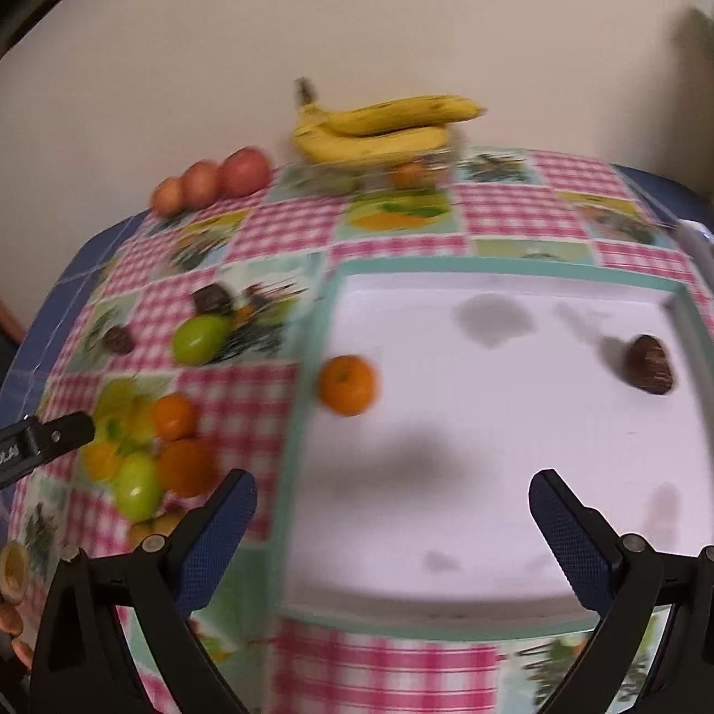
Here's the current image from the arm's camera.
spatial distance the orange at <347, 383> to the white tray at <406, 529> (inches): 3
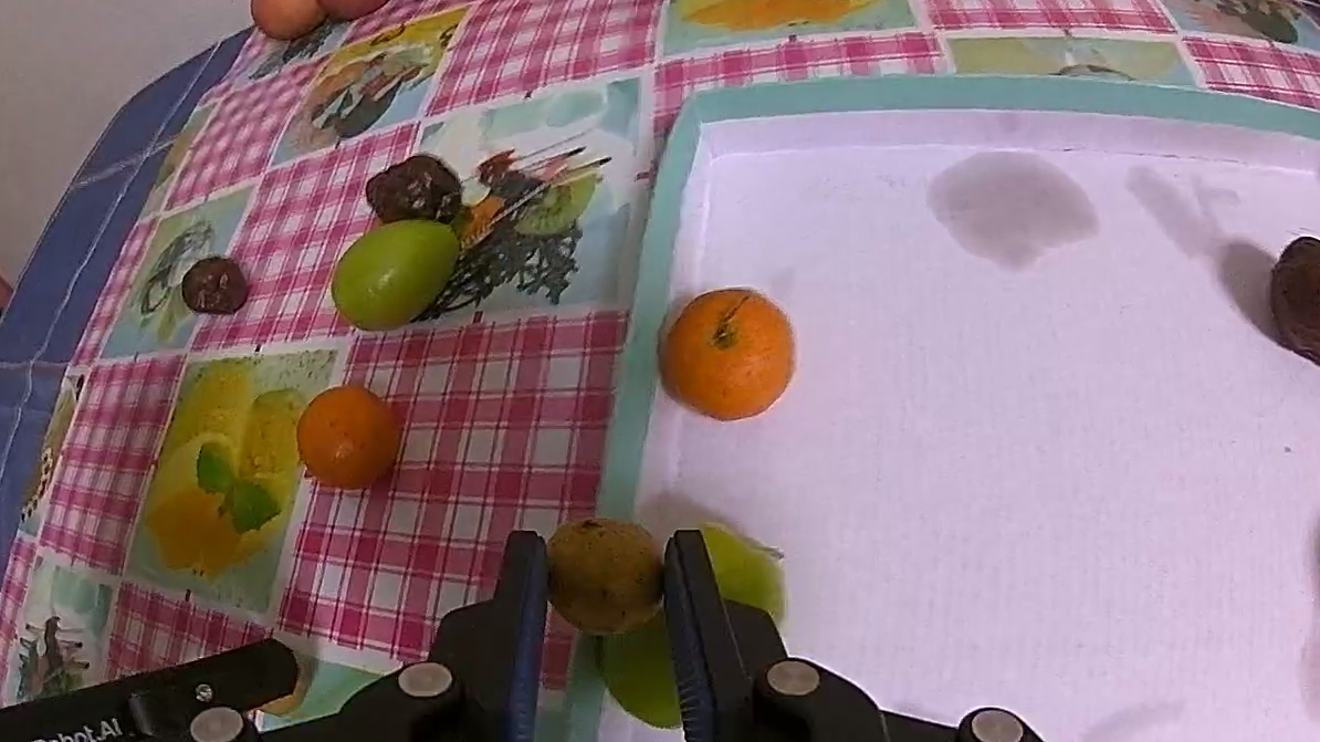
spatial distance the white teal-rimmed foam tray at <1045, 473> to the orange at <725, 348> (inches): 4
